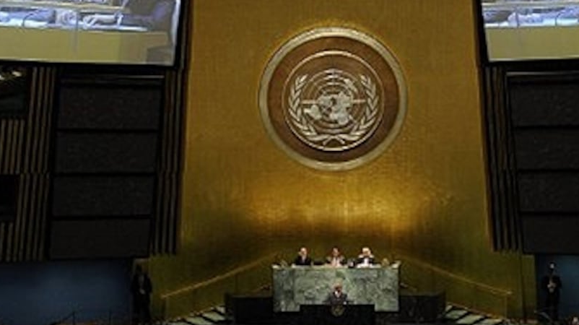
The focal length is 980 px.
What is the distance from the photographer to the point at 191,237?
76.9ft

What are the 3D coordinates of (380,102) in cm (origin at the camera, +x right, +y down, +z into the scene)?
(223, -147, 2412)

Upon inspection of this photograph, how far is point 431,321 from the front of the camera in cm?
2130

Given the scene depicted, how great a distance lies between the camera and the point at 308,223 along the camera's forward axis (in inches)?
953

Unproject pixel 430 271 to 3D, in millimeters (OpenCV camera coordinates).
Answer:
(3427, 2656, 23711)

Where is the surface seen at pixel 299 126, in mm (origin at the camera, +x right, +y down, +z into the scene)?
(242, -881, 24221)

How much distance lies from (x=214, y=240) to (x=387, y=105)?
5352 millimetres

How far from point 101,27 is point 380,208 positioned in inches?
320

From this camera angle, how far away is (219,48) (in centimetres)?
2383

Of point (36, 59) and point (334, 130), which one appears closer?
point (36, 59)

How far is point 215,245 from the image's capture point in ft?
77.8

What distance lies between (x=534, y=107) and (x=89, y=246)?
32.8 ft

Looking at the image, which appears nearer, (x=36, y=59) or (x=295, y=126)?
(x=36, y=59)

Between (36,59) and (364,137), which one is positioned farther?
(364,137)

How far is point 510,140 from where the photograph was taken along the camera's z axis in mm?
22123

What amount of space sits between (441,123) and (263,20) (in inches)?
197

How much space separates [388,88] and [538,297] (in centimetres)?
622

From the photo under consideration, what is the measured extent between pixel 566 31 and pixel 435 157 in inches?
196

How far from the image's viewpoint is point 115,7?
2052 cm

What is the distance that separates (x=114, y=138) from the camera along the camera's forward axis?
2116 cm

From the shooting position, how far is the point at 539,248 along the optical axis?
838 inches
